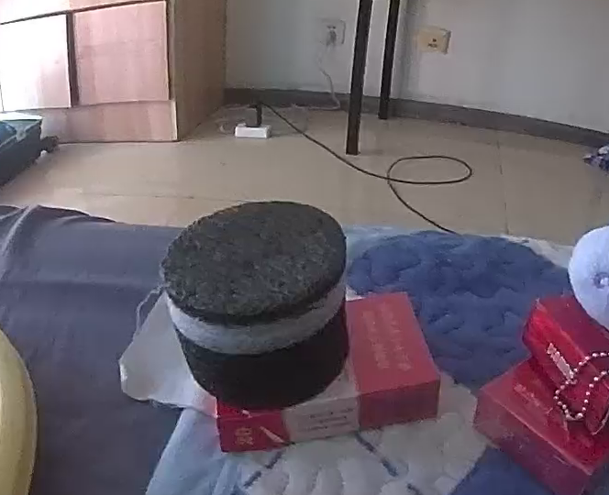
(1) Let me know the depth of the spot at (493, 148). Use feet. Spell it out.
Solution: six feet
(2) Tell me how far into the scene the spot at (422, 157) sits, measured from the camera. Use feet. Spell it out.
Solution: six feet
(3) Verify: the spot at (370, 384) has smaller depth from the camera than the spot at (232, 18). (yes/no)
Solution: yes
